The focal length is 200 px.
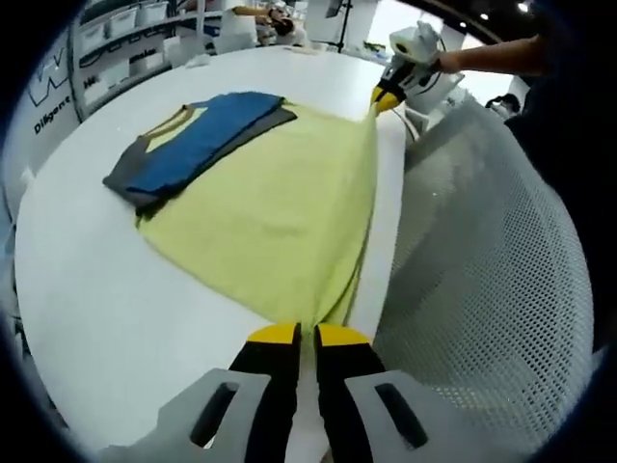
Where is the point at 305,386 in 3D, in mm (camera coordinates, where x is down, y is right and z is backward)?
(114, -5, -119)

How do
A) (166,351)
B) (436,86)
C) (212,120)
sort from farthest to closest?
(436,86)
(212,120)
(166,351)

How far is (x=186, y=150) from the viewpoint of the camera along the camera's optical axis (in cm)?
23.1

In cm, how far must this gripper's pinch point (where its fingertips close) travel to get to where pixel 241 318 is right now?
5.7

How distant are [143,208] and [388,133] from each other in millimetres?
423

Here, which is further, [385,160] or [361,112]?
[361,112]

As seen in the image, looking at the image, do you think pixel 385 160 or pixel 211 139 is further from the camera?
pixel 385 160

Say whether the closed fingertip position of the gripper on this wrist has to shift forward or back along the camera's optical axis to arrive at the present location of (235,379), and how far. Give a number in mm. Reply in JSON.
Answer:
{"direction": "back", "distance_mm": 72}

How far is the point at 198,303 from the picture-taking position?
14.0 cm

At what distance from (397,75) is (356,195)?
25.6 centimetres

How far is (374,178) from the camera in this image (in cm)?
25.5

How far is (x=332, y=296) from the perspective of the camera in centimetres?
14.5

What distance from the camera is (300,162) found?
25.2 centimetres

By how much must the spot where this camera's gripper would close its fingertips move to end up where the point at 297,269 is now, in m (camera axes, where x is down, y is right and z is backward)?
(-0.018, -0.010, -0.047)

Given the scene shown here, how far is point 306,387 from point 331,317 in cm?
5.9

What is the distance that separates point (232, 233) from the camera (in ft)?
0.59

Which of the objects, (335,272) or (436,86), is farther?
(436,86)

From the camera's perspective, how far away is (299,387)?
118 millimetres

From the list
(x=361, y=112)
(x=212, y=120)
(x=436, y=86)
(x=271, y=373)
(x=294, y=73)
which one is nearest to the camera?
(x=271, y=373)

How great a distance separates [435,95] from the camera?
0.69 m

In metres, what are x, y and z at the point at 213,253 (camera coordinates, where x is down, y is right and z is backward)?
(0.020, -0.088, -0.166)

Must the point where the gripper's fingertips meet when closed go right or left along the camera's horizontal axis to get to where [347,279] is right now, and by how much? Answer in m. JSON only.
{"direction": "right", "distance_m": 0.031}

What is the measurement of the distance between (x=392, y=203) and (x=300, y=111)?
0.25 metres

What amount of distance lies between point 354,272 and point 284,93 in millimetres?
445

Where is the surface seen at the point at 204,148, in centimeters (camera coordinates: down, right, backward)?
(-11.3, -14.8, -23.7)

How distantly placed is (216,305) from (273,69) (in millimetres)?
776

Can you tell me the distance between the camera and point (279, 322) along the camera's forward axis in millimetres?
144
